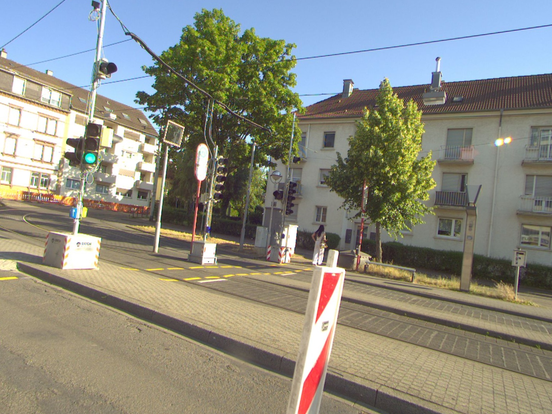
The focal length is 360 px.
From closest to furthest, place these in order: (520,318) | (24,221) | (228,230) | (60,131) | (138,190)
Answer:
(520,318) → (24,221) → (228,230) → (60,131) → (138,190)

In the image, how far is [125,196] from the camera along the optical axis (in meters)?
53.6

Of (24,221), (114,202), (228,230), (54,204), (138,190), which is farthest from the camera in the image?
(138,190)

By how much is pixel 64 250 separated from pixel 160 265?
3.56m

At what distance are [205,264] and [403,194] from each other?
8037 mm

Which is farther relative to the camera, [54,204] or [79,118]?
[79,118]

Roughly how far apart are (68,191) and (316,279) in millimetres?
45071

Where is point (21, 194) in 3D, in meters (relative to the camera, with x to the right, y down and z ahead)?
(-26.30, -1.18, 36.84)

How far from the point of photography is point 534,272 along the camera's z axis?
1809cm

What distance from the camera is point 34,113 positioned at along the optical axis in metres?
42.8

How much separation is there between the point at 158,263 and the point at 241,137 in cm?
1109

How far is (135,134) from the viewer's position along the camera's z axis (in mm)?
54373

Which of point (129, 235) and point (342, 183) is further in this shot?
point (129, 235)

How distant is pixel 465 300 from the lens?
35.1 feet

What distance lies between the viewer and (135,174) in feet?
179

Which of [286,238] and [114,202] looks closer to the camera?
[286,238]

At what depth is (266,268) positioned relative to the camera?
12.7m

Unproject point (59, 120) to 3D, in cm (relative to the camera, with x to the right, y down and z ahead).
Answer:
(-2731, -1048, 4518)

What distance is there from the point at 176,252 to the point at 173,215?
18.3 meters

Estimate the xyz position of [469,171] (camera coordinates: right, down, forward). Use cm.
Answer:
(1259, -221, 2379)

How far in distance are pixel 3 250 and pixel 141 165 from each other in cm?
4927

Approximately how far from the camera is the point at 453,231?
2409 cm

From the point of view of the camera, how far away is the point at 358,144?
14916 mm
